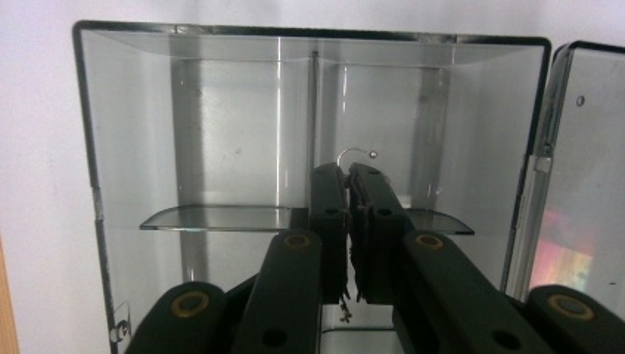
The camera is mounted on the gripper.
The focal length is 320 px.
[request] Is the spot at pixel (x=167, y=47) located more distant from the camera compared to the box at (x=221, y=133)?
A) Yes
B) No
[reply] B)
